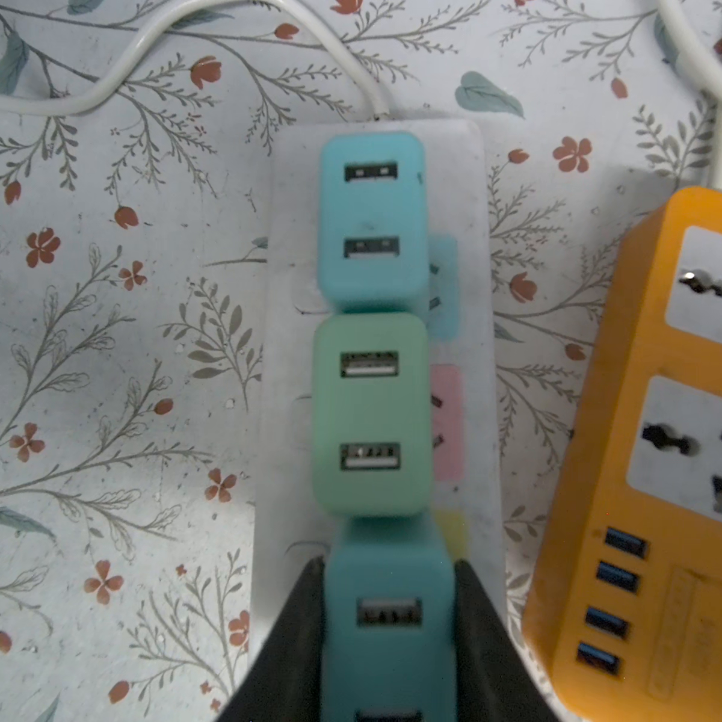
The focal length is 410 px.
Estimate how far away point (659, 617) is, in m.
0.117
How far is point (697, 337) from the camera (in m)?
0.129
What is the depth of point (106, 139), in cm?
18.8
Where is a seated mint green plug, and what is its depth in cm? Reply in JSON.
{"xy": [369, 412], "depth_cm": 8.6}
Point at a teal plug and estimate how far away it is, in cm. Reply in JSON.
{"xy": [387, 624], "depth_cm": 7.8}
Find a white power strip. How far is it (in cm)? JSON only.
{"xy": [281, 311], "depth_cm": 13.8}
